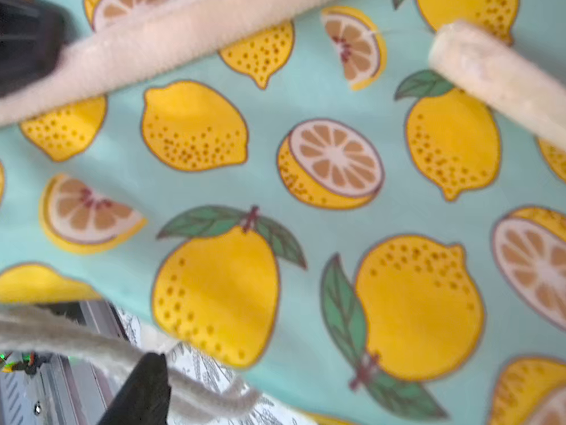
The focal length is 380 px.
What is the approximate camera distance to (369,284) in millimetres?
71

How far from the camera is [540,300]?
2.92 inches

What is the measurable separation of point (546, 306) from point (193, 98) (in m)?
0.08

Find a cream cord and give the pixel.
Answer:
(53, 336)

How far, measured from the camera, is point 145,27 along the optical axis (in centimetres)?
7.9

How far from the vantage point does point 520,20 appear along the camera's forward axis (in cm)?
8.9

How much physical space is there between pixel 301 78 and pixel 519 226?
0.05m

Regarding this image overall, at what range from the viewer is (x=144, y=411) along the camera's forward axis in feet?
0.26

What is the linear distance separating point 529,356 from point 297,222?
0.04 m

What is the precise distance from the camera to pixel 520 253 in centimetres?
7.7

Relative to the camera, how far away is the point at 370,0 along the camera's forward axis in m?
0.09

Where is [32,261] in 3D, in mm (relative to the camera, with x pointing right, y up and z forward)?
(-46, -8, 67)

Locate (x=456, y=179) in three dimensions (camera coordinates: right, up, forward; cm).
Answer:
(3.5, 0.7, 8.3)

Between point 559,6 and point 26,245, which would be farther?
point 559,6

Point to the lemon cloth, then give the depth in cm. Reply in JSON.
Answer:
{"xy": [349, 154], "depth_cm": 8.4}

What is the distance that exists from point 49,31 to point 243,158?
51 millimetres

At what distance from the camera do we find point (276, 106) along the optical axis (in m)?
0.09
